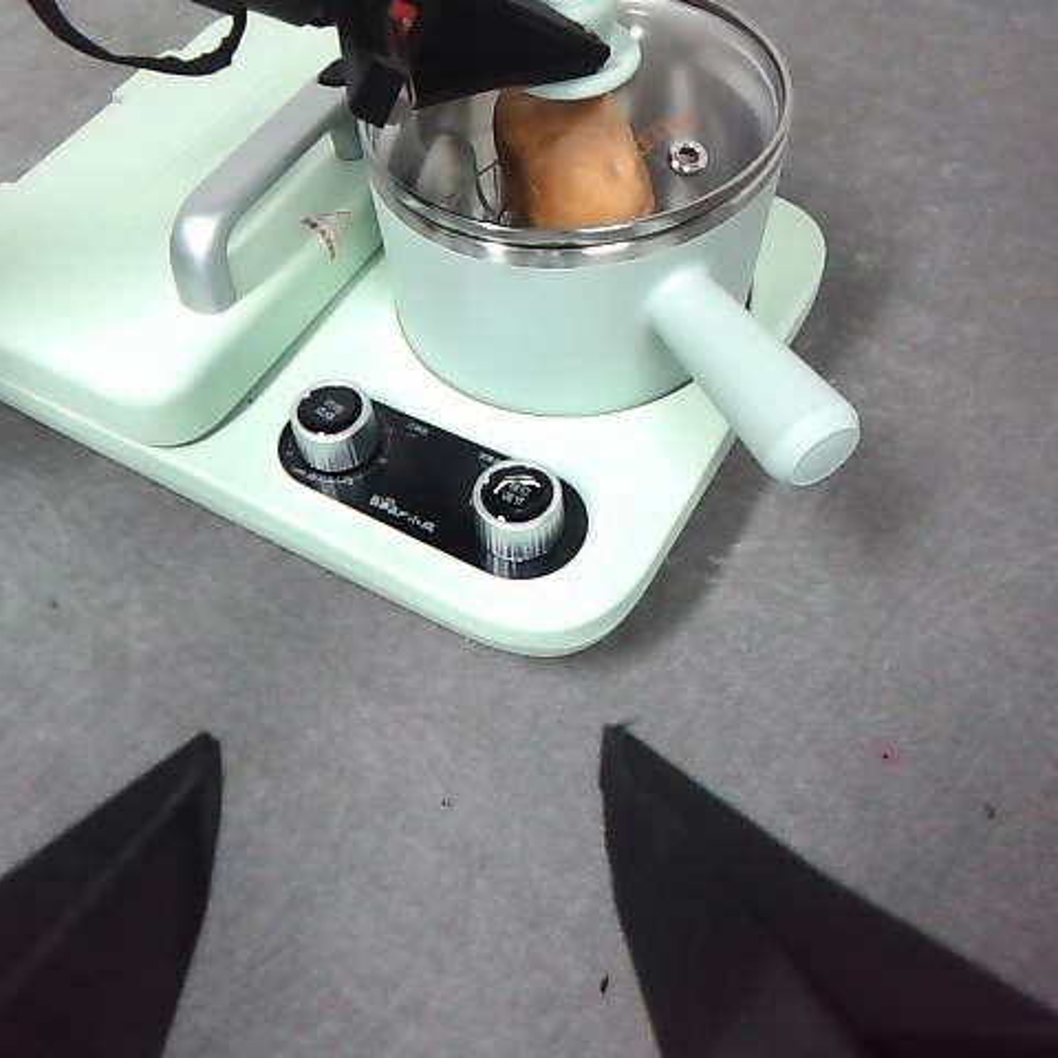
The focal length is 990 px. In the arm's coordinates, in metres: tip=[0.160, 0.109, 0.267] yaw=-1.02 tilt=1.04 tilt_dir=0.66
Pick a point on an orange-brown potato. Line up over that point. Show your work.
Orange-brown potato: at (569, 155)
Going straight down, the gripper lands: below the image
Gap right in the image ≈ 0.042 m
Gap up in the image ≈ 0.278 m
Image right, in the arm's axes = (cos(yaw), sin(yaw)) = (cos(-1.02), sin(-1.02)) = (0.523, -0.852)
Image up, in the arm's axes = (-sin(yaw), cos(yaw)) = (0.852, 0.523)
Move = gap right × image right + gap up × image up = 0.042 × (0.523, -0.852) + 0.278 × (0.852, 0.523) = (0.259, 0.110) m
Goal = tip + move = (0.160, 0.109) + (0.259, 0.110) = (0.419, 0.219) m
Distance to move = √(0.259² + 0.110²) = 0.281 m
Already lined up (within 0.02 m)? 0.281 ≥ 0.02, so no
